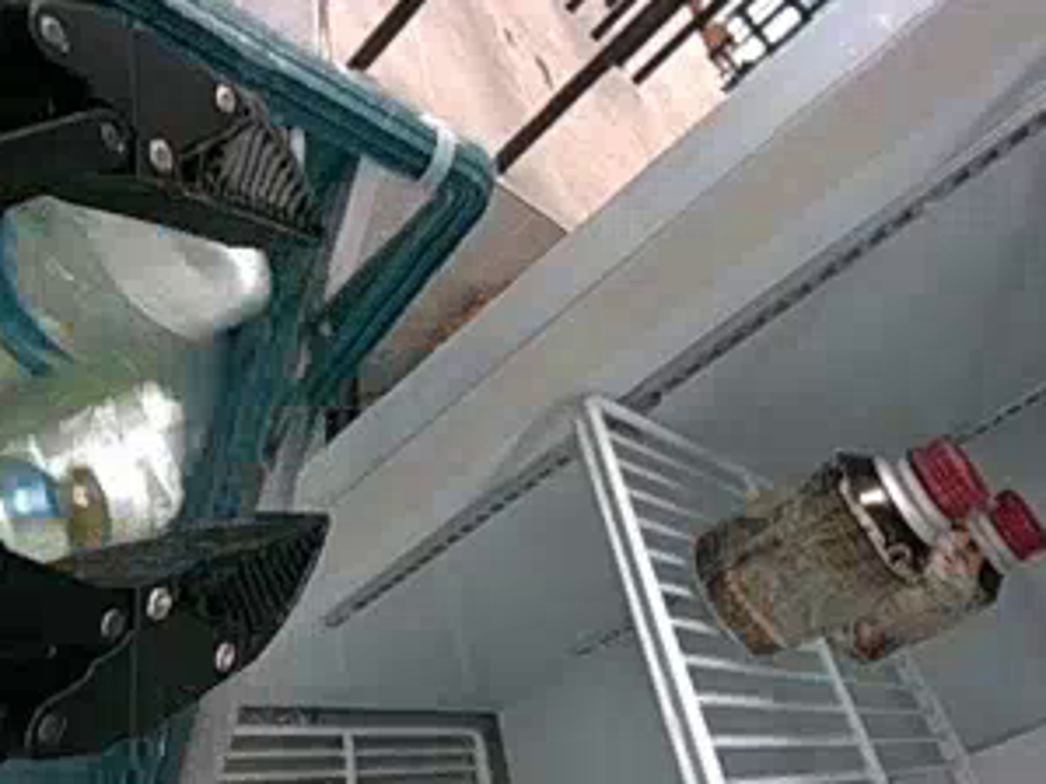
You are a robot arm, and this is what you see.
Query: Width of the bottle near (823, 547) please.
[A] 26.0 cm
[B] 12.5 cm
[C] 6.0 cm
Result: C
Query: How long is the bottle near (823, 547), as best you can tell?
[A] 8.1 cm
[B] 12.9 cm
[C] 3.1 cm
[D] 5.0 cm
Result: B
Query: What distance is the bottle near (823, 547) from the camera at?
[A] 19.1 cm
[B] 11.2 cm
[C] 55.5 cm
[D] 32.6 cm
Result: D
